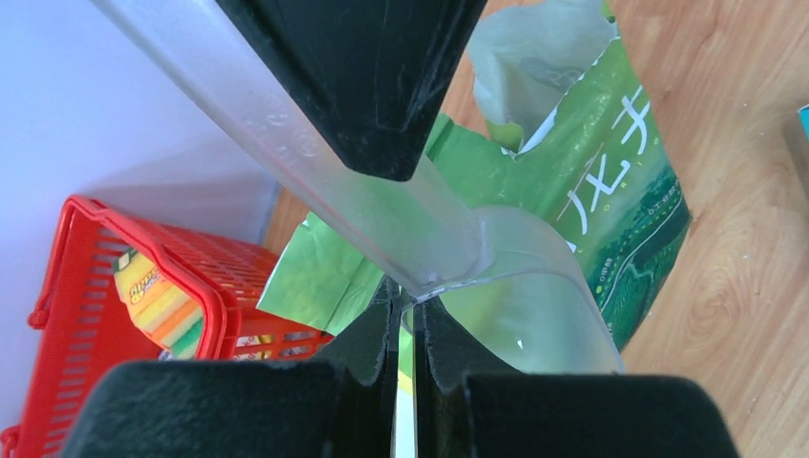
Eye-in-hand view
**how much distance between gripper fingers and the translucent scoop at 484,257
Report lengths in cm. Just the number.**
3.2

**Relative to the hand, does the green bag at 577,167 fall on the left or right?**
right

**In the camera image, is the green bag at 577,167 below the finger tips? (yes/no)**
no

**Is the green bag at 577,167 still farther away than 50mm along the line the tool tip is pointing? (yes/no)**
yes

